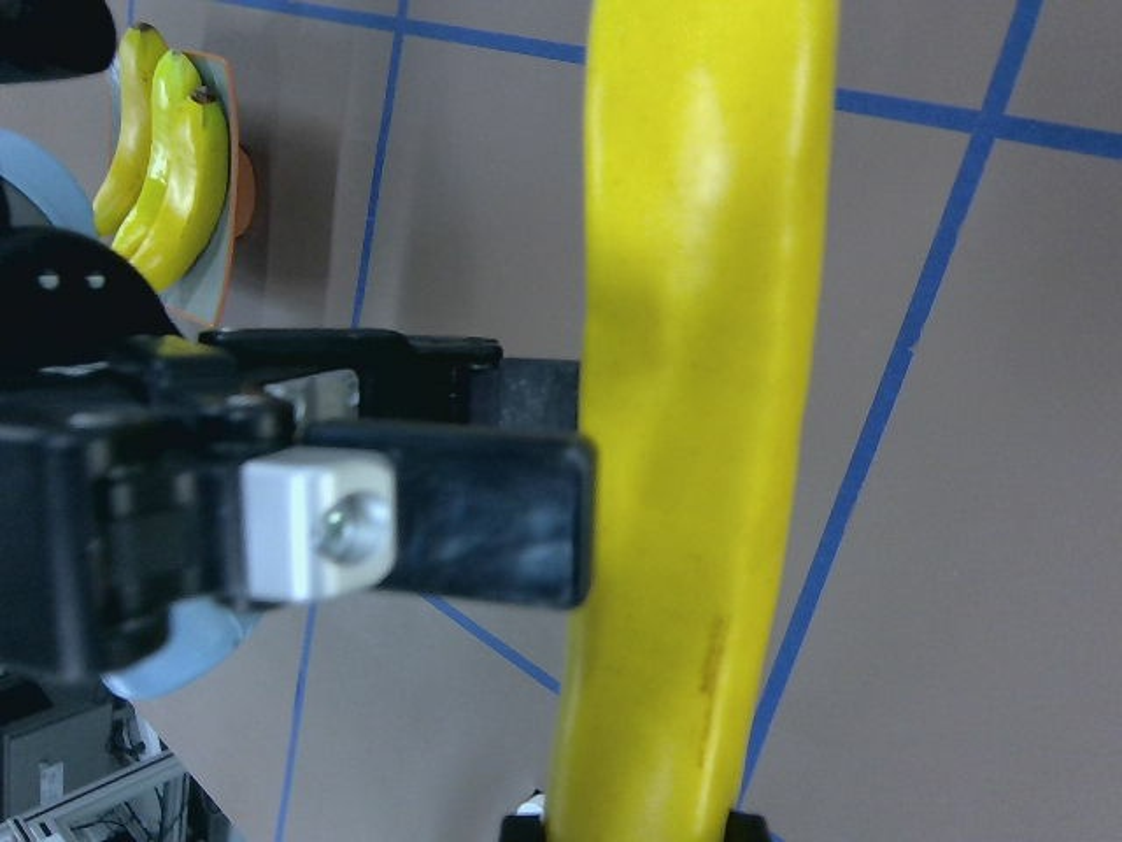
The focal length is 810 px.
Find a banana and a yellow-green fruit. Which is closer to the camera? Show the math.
Banana: at (710, 92), depth ≈ 11.2 cm
Yellow-green fruit: at (184, 223), depth ≈ 65.5 cm
Depths: 11.2 < 65.5
Answer: banana
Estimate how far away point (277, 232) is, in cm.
69.5
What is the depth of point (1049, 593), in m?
0.368
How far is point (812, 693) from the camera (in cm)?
44.4
